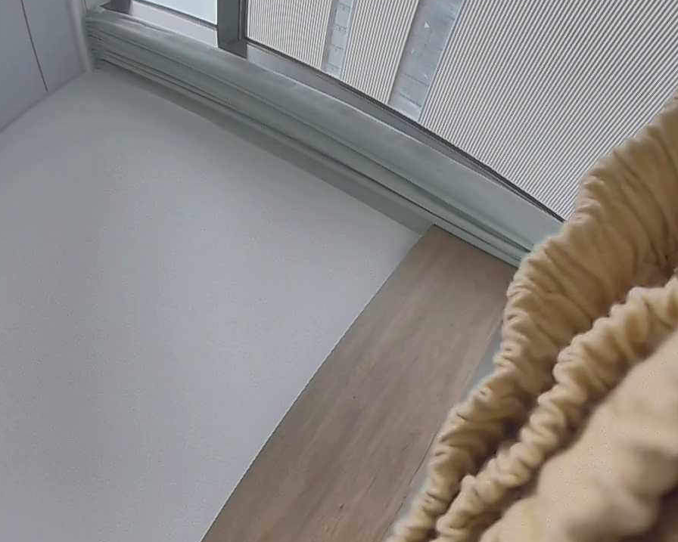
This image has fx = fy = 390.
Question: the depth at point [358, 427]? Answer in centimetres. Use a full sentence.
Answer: Relative to the camera, point [358, 427] sits at a depth of 100.3 cm.

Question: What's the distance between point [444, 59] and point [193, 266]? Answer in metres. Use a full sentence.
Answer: The Euclidean distance from point [444, 59] to point [193, 266] measures 1.015 m.

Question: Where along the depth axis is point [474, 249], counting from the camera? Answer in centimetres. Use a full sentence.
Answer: Seen from the camera, point [474, 249] lies at a depth of 137.7 cm.

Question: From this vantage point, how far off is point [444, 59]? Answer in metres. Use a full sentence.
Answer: Point [444, 59] sits 1.158 m from the camera.

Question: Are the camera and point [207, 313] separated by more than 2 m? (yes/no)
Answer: No.

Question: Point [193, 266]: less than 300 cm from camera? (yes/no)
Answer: Yes.

